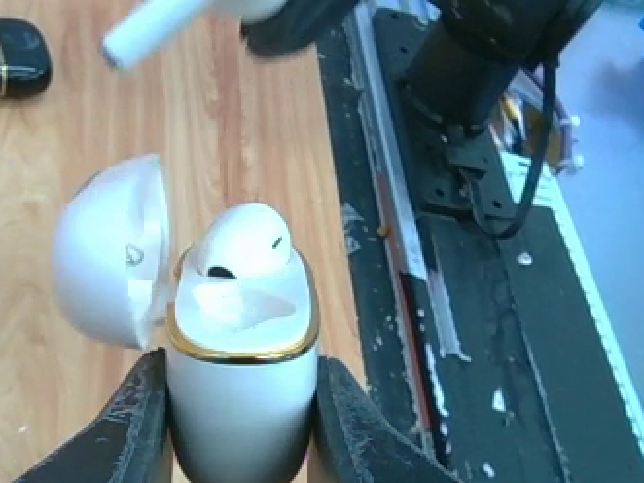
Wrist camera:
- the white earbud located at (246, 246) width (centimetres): 1.3
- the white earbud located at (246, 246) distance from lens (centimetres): 11.8
